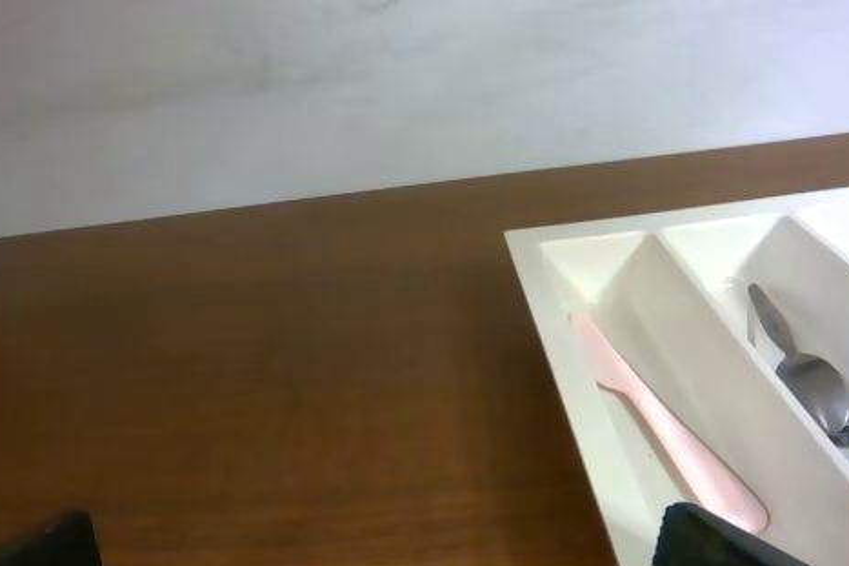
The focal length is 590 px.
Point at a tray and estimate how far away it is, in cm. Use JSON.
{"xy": [657, 272], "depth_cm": 37.0}
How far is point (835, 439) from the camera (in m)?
0.283
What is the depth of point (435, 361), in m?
0.380
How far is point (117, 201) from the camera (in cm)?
62.9
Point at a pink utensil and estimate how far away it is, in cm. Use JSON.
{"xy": [726, 497], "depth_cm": 26.9}
